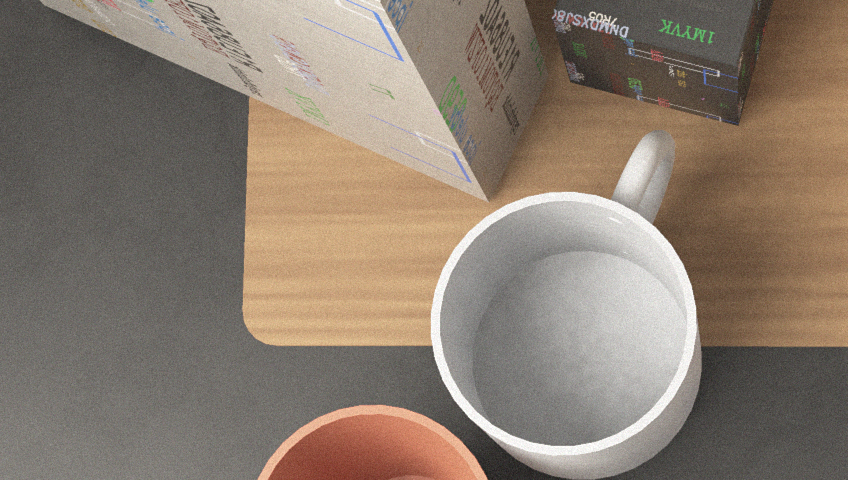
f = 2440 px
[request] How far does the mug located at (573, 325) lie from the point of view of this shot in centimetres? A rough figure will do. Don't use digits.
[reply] Ninety-one centimetres.
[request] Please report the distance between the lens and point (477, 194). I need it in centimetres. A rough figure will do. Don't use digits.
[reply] Ninety-one centimetres.
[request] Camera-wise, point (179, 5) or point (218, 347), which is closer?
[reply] Point (179, 5).
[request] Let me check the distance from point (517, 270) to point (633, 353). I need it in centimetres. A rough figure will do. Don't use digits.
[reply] Five centimetres.
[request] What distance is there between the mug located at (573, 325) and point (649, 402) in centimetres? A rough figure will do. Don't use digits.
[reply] Four centimetres.
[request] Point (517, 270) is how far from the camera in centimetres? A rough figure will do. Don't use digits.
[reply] Ninety-one centimetres.
